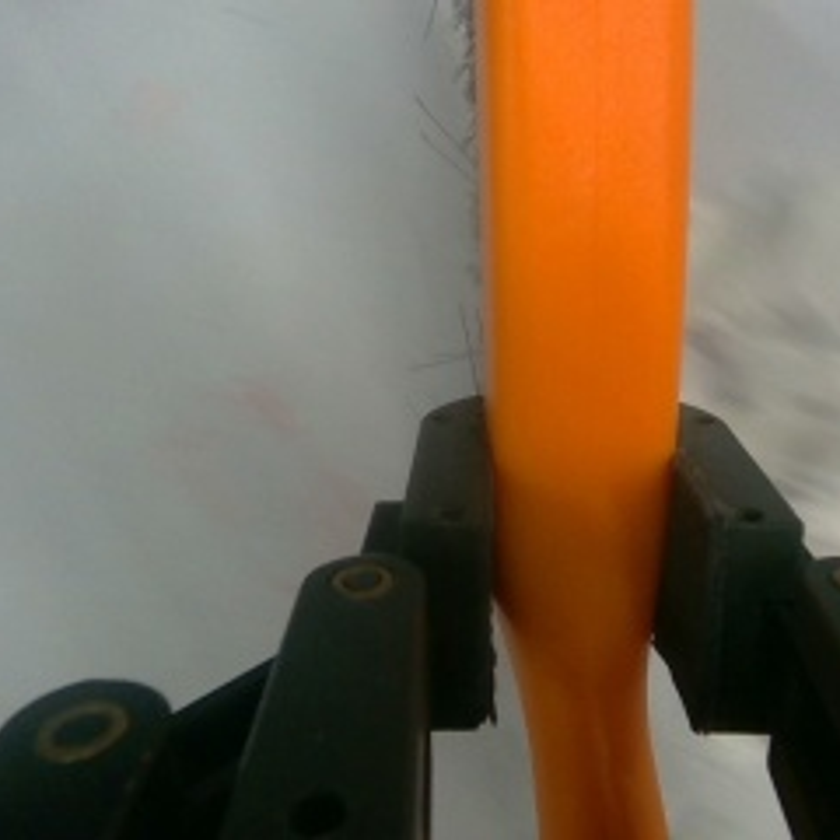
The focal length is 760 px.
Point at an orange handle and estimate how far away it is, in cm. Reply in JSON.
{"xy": [586, 61], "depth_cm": 7.8}
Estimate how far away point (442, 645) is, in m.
0.078
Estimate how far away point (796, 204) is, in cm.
16.1
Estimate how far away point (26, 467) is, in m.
0.166
